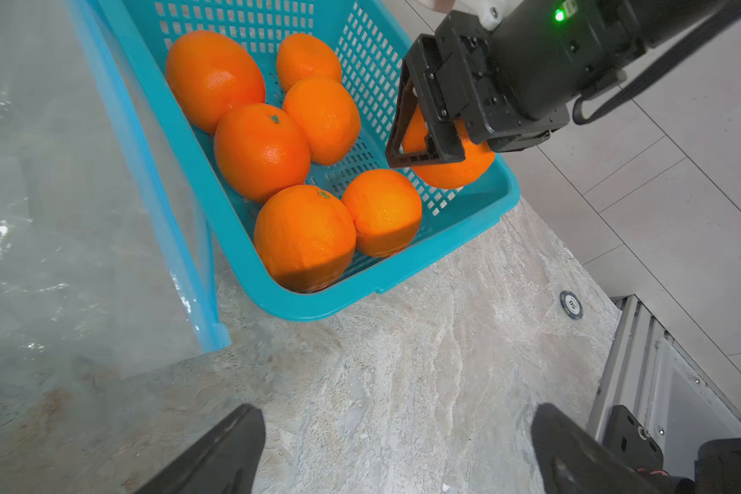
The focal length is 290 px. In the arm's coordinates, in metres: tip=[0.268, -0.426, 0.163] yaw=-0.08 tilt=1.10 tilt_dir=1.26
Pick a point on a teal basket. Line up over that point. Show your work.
Teal basket: at (149, 12)
Going straight down, the gripper lands at: (318, 428)
Error right in the picture ≈ -0.205 m
Error up in the picture ≈ 0.292 m
Picture right, in the arm's axes = (cos(yaw), sin(yaw)) = (cos(-0.08), sin(-0.08)) = (0.997, -0.080)
Picture up, in the arm's axes = (-sin(yaw), cos(yaw)) = (0.080, 0.997)
Move = error right * picture right + error up * picture up = -0.205 * (0.997, -0.080) + 0.292 * (0.080, 0.997) = (-0.181, 0.308) m
Goal = tip + move = (0.268, -0.426) + (-0.181, 0.308) = (0.087, -0.118) m
Length of the move = sqrt((-0.181)^2 + 0.308^2) = 0.357 m
Lined up already (within 0.02 m)? 0.357 >= 0.02, so no
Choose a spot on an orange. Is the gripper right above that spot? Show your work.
Orange: at (214, 78)
Going straight down, the gripper lands at: (318, 428)
Error right in the picture ≈ -0.135 m
Error up in the picture ≈ 0.230 m
Picture right, in the arm's axes = (cos(yaw), sin(yaw)) = (cos(-0.08), sin(-0.08)) = (0.997, -0.080)
Picture up, in the arm's axes = (-sin(yaw), cos(yaw)) = (0.080, 0.997)
Move = error right * picture right + error up * picture up = -0.135 * (0.997, -0.080) + 0.230 * (0.080, 0.997) = (-0.116, 0.240) m
Goal = tip + move = (0.268, -0.426) + (-0.116, 0.240) = (0.152, -0.186) m
Length of the move = sqrt((-0.116)^2 + 0.240^2) = 0.267 m
Lined up (within 0.02 m)? 0.267 >= 0.02, so no
